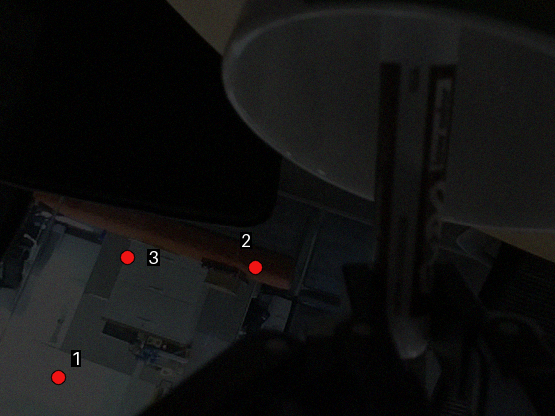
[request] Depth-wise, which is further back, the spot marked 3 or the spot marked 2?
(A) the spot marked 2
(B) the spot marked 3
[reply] B
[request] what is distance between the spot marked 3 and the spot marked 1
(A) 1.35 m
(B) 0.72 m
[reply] A
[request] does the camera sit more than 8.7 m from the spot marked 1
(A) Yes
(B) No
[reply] B
